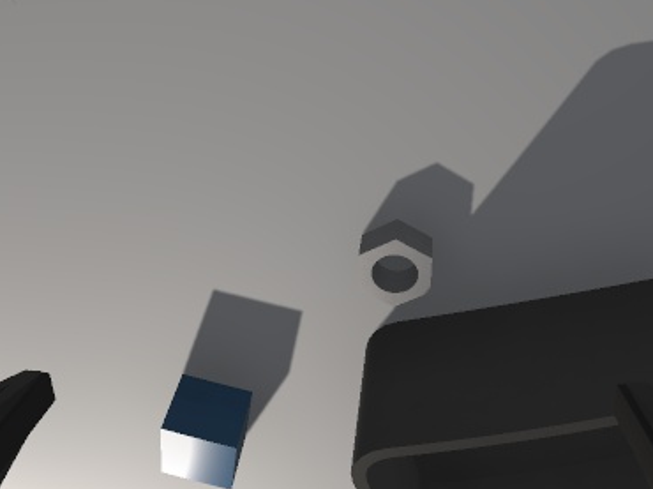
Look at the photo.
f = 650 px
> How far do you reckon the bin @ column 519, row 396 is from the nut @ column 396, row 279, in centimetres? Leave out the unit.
6.3
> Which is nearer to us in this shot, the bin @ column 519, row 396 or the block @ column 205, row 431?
bin
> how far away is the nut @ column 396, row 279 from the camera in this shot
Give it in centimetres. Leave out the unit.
24.0
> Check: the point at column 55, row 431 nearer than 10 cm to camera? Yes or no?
no
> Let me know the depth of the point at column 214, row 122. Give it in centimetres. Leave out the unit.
22.1
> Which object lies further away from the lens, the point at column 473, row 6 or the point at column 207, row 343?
point at column 207, row 343
